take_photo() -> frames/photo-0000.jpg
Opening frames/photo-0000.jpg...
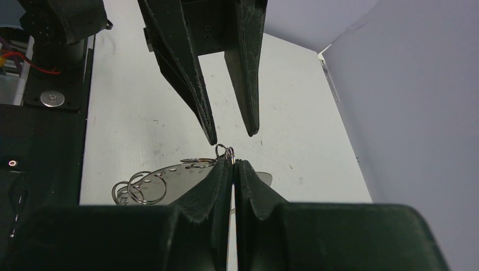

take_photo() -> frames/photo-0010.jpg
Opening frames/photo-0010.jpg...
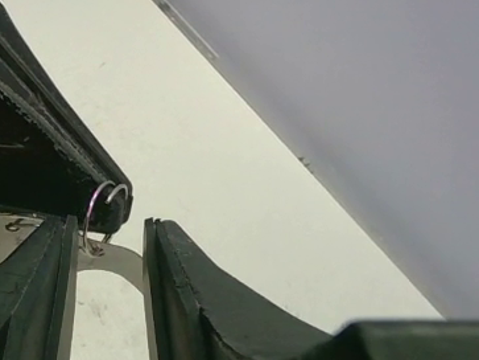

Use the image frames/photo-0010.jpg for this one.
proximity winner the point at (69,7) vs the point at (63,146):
The point at (63,146).
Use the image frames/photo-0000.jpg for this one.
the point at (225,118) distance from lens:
54 cm.
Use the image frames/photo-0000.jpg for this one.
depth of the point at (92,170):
36 cm.
